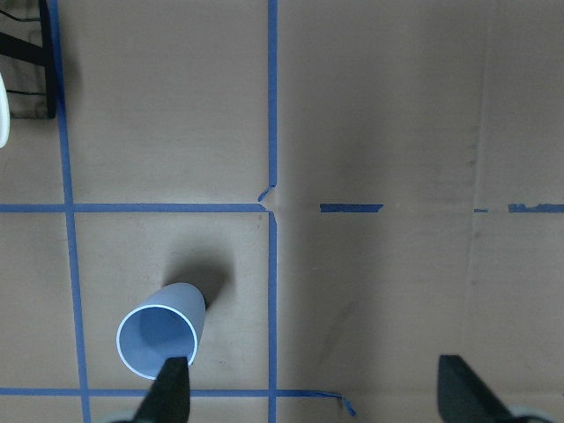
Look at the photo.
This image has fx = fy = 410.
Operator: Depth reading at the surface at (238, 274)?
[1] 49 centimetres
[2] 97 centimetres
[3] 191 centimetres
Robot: [1]
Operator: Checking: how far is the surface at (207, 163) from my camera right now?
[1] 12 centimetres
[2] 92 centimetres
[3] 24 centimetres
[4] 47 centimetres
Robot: [4]
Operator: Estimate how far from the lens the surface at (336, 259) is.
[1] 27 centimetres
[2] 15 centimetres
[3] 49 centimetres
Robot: [3]
